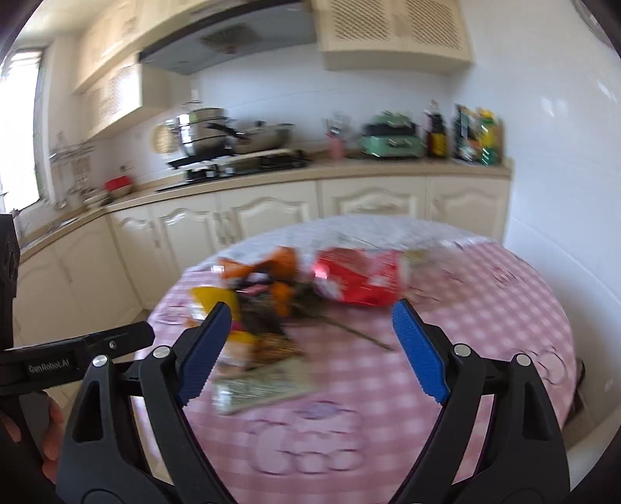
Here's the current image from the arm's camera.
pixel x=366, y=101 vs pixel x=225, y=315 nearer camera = pixel x=225, y=315
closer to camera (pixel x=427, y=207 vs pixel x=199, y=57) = pixel x=427, y=207
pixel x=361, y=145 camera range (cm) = 128.0
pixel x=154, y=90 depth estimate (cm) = 109.5
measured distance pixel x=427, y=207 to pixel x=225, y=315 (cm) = 88.1
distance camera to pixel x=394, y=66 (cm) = 102.3
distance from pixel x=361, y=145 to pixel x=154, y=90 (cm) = 140.5
